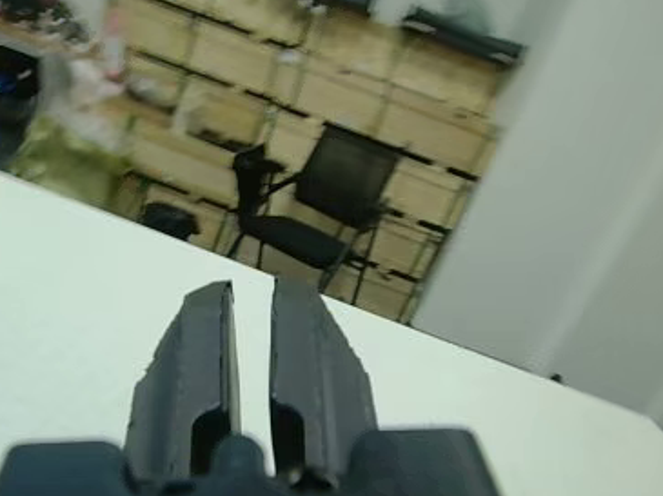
Give the 3D distance separating the surface at (385,15) and the surface at (649,362). (in meters)
Answer:
1.97 meters
Give the 3D distance separating the surface at (393,46) and the surface at (331,22). (in meters)
Answer:
0.32 meters
Give the 3D distance separating the surface at (498,320) and the surface at (246,69). (in meters)
Answer:
1.74 meters
Is the surface at (504,44) at less than 1 meter from the camera? True or false?
Answer:
False
How much distance separates the camera from the surface at (331,22)? (in meters)
Answer:
2.75 meters
How far away does the surface at (246,69) sit from the point where this was shot? (in meters)
Answer:
2.82 meters
How far into the scene is the surface at (393,46), counting from the camera? (in meters)
Answer:
2.75 meters
